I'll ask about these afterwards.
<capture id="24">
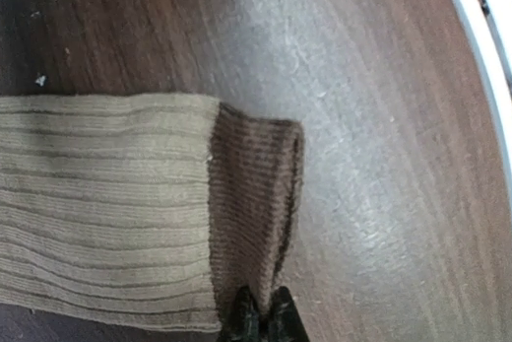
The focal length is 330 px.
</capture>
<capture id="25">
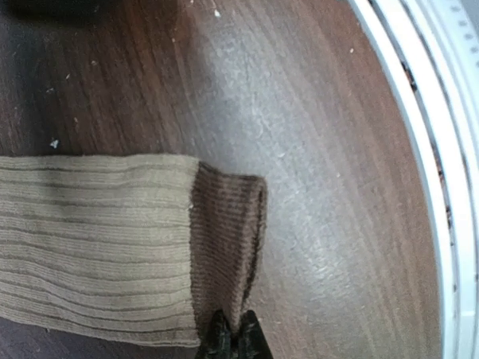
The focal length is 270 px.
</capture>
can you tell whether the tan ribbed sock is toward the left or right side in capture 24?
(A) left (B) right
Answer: (A)
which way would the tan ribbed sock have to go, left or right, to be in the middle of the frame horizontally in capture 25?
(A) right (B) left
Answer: (A)
